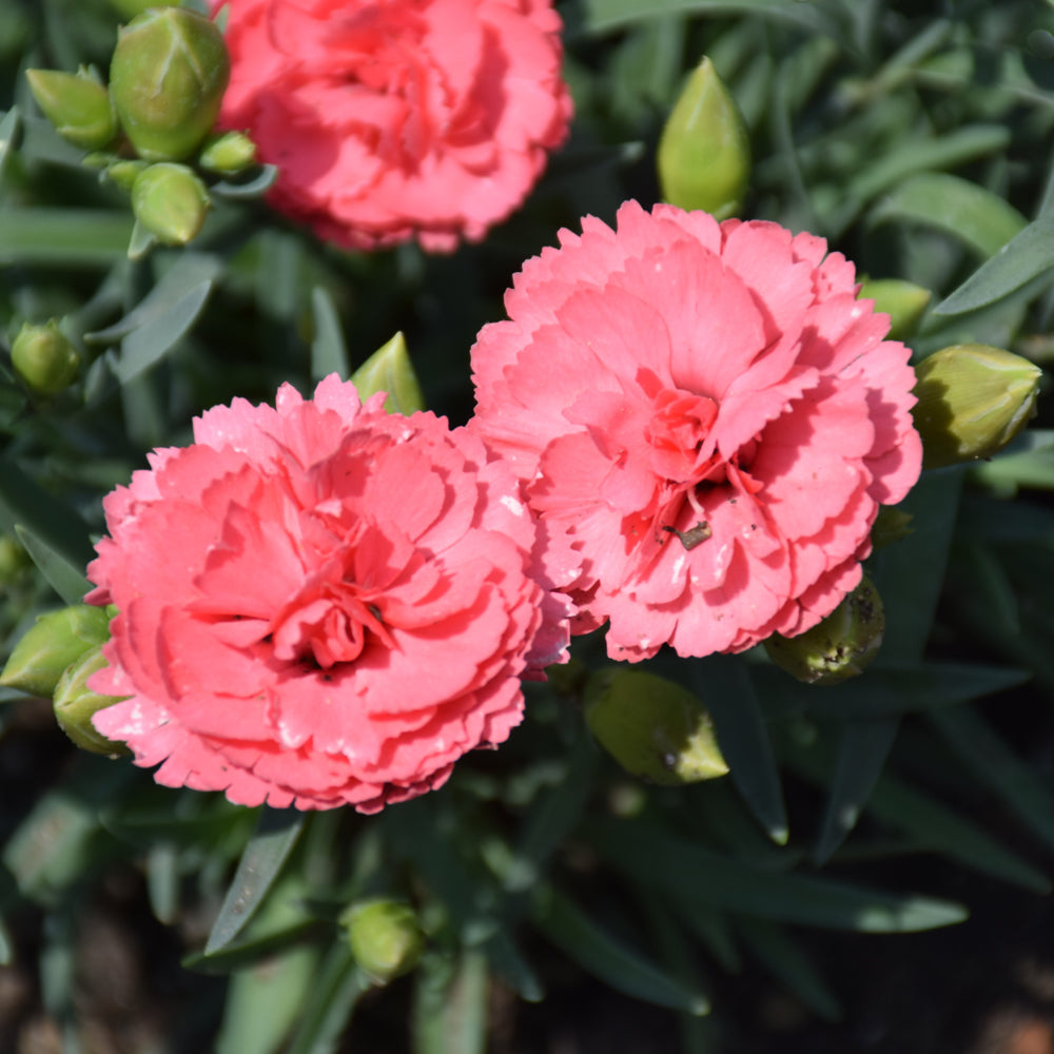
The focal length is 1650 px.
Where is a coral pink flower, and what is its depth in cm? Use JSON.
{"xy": [319, 604], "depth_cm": 13.3}
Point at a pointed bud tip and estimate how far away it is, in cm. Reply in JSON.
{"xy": [705, 148], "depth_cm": 16.7}
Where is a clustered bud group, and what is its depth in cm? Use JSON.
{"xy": [153, 120], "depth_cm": 15.9}
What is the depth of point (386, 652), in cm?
13.8
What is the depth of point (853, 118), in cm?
22.0
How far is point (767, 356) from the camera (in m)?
0.136
